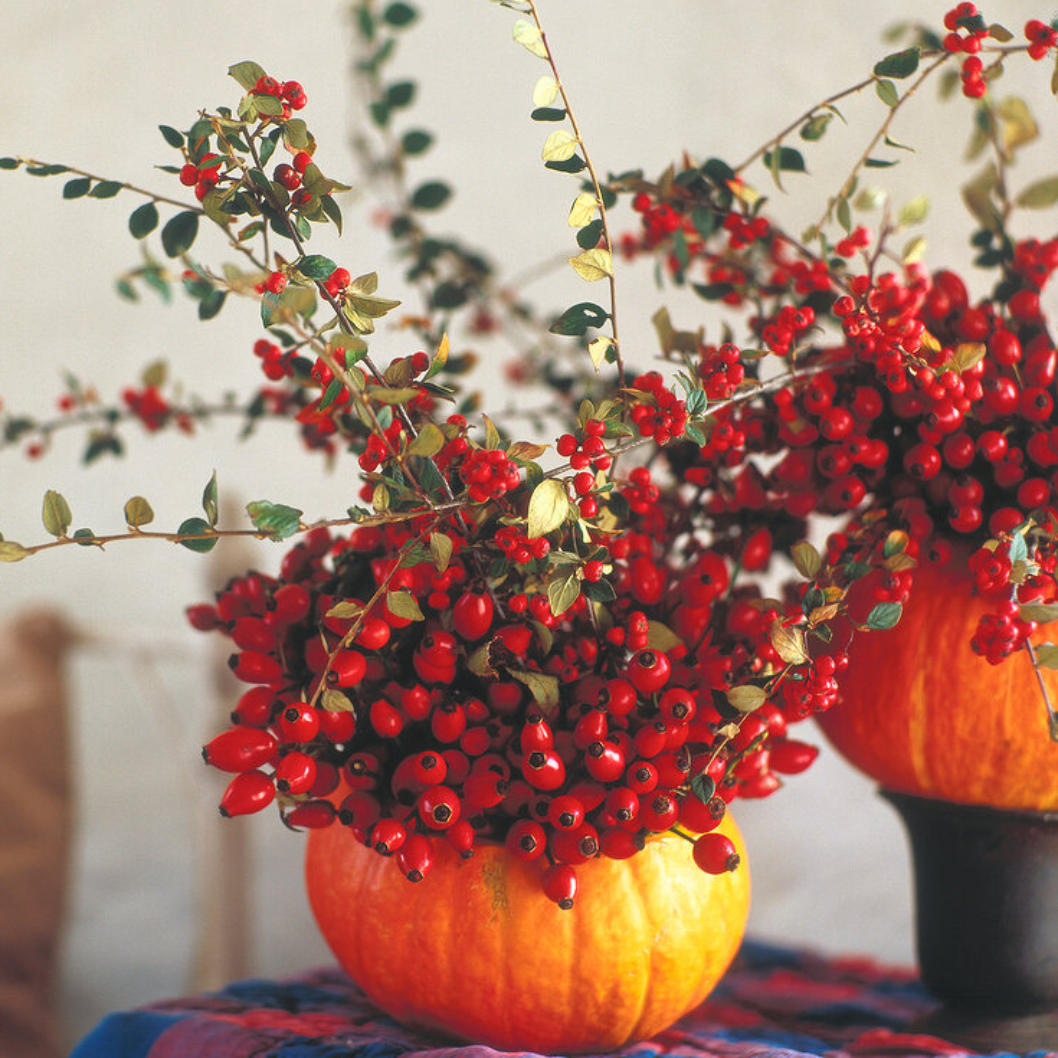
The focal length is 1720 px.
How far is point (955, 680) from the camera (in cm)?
73.4
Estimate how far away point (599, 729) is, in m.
0.67
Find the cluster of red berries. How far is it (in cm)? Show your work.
Location: (481, 701)
Endpoints: (238, 678), (832, 697)
Size in the image = √((832 - 238)² + (697 - 678)²) = 594 px
Real size ≈ 23.8 cm
Distance = focal length × real size / size in the image = 1720 × 23.8 / 594 = 68.9 cm
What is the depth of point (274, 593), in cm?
71.6
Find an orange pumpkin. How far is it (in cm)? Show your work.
Location: (530, 943)
Endpoints: (321, 927), (736, 950)
Size in the image = √((736 - 321)² + (950 - 927)²) = 416 px
Real size ≈ 17.1 cm
Distance = focal length × real size / size in the image = 1720 × 17.1 / 416 = 70.7 cm
